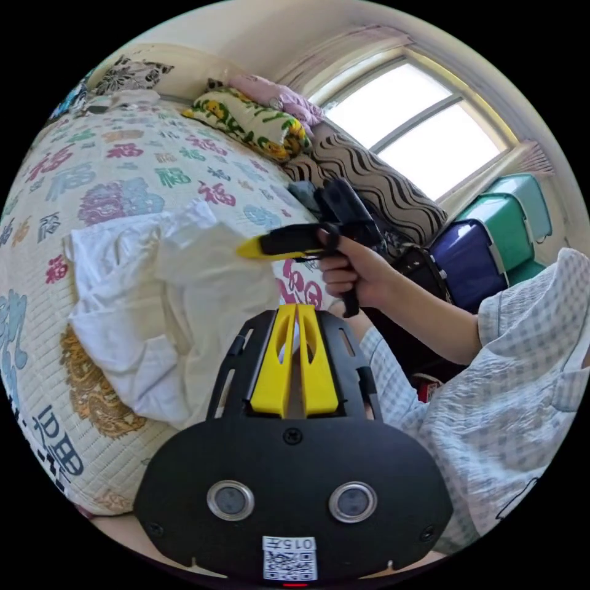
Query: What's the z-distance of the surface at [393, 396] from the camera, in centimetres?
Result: Approx. 29.2 centimetres
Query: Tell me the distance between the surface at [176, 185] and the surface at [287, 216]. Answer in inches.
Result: Approx. 16.5 inches
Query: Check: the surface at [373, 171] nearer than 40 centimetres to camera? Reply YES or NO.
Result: NO
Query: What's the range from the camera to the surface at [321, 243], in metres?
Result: Approx. 0.183 metres
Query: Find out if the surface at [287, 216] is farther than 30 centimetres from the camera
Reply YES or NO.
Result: YES
